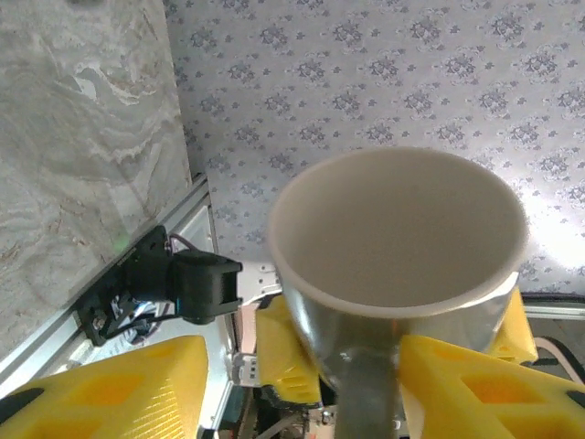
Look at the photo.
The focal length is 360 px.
### camera to the mug at (393, 230) distance pls
Measure in cm. Reply in plain English.
From where the picture was taken, the mug at (393, 230) is about 15.2 centimetres away.

### Camera-to-pixel (64, 80) range in cm? Reply in plain English.
The distance from the camera to pixel (64, 80) is 36.6 centimetres.

### What's the depth to pixel (426, 200) in cm? Reply in plain English.
The distance between the camera and pixel (426, 200) comes out to 14.0 centimetres.

### what depth is pixel (507, 24) at
Measure in cm. Reply in plain English.
In this image, the depth of pixel (507, 24) is roughly 57.4 centimetres.

### I'd like the distance from the camera to pixel (281, 354). Measure in cm. Reply in plain English.
In this image, the depth of pixel (281, 354) is roughly 14.8 centimetres.

### Are the camera and pixel (328, 351) less than 20 centimetres apart?
yes

